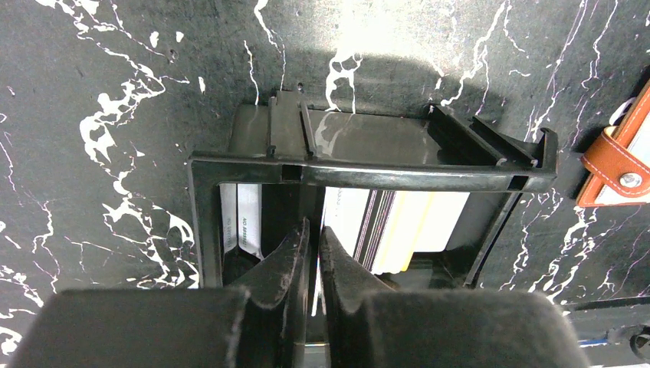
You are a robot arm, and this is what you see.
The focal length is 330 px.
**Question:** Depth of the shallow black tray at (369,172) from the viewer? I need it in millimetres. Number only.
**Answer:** 119

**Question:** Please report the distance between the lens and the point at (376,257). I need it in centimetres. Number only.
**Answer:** 20.9

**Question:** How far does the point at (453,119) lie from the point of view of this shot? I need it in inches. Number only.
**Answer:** 6.7

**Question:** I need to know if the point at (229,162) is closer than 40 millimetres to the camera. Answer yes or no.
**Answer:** No

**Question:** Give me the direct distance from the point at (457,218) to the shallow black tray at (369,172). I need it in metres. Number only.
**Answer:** 0.123

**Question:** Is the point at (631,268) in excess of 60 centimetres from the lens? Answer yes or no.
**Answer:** No

